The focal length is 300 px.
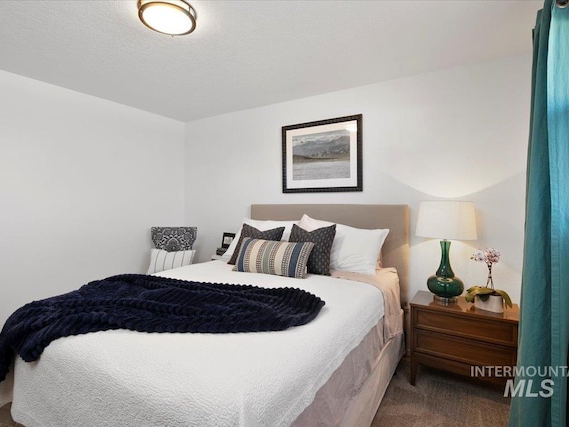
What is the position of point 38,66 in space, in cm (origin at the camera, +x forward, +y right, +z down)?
(238, -202, -120)

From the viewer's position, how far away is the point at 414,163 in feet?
8.78

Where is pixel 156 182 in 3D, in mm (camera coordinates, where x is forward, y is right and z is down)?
(3769, -1641, -396)

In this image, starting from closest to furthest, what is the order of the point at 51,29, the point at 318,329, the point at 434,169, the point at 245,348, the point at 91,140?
1. the point at 245,348
2. the point at 318,329
3. the point at 51,29
4. the point at 434,169
5. the point at 91,140

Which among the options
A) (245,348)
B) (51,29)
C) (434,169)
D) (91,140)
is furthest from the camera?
(91,140)

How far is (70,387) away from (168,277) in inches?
41.4

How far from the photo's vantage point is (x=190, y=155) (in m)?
4.08

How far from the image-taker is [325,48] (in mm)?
2157

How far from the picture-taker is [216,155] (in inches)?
151

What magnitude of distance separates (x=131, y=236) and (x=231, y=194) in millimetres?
1279

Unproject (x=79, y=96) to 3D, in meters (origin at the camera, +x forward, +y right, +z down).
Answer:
(2.98, -2.10, -1.19)

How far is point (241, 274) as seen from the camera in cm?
234

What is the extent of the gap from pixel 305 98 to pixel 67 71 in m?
2.19

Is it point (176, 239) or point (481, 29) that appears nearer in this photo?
point (481, 29)

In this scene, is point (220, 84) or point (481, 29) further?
point (220, 84)

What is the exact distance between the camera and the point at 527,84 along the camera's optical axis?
2284 millimetres

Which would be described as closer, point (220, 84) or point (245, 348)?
point (245, 348)

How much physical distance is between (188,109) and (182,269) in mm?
2055

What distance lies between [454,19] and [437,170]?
113 cm

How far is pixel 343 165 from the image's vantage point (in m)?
3.01

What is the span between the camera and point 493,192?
7.83 ft

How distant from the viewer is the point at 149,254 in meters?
3.68

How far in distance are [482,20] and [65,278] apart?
13.1 ft
